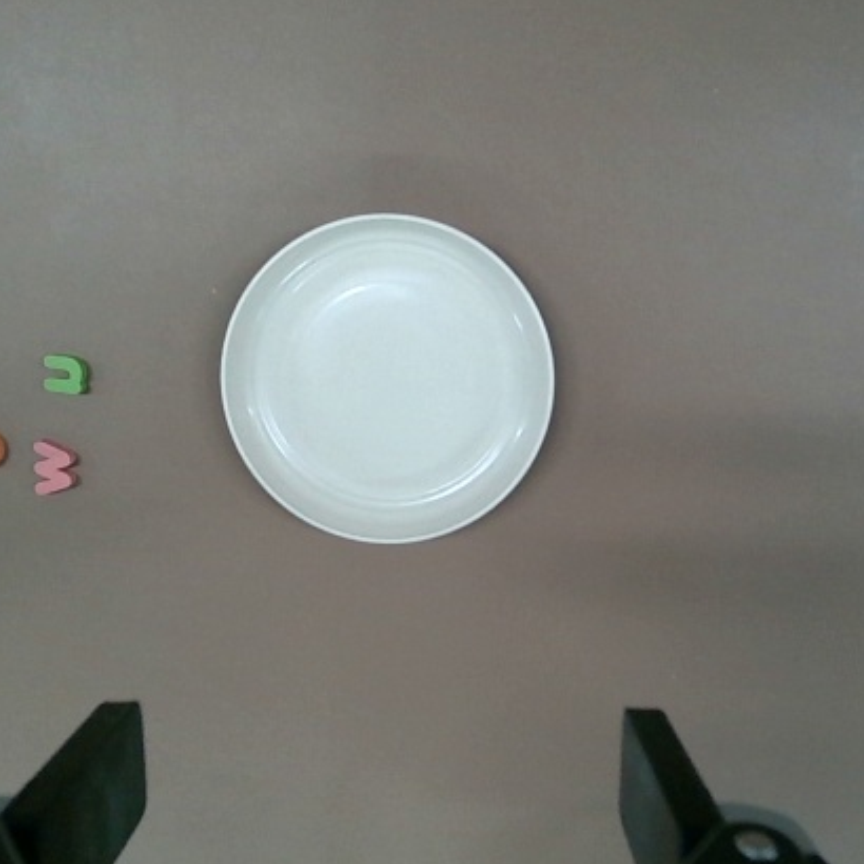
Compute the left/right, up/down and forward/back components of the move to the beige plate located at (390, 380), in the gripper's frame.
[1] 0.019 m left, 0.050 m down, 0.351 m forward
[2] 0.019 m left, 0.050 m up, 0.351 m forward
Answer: 2
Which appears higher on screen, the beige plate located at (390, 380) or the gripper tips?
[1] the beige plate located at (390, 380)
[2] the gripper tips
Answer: 1
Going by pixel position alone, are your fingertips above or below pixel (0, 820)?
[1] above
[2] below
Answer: 1
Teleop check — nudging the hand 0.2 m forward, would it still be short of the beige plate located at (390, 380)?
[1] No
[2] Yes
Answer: 2
